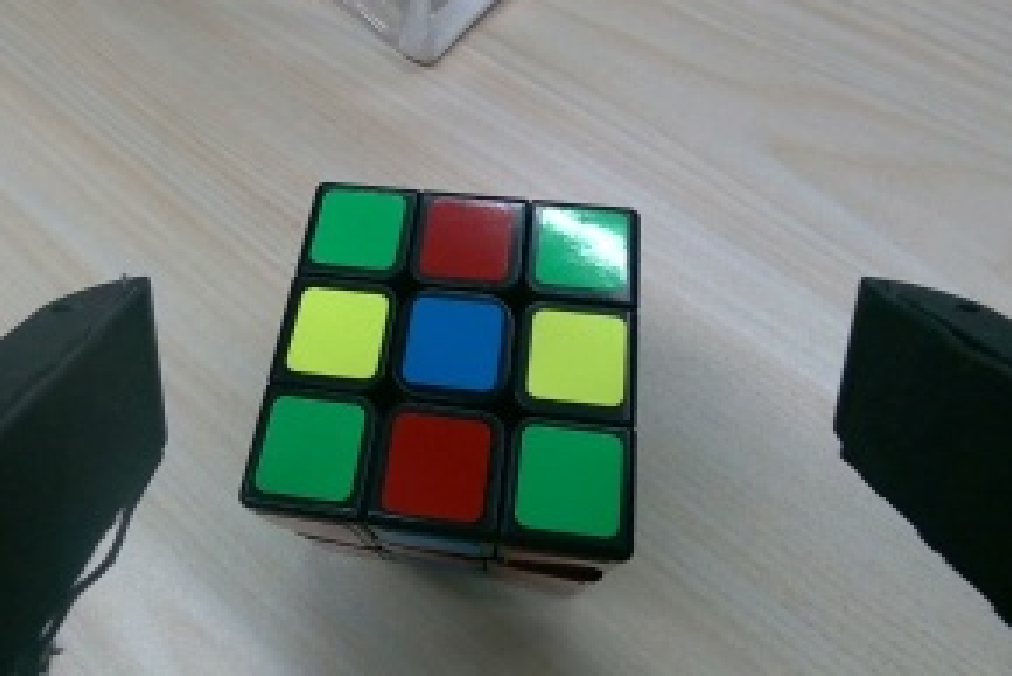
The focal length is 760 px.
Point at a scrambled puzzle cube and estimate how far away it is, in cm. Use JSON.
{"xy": [442, 457], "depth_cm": 11.0}
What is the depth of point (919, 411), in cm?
8.1
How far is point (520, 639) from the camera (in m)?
0.148
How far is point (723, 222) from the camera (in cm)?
18.8
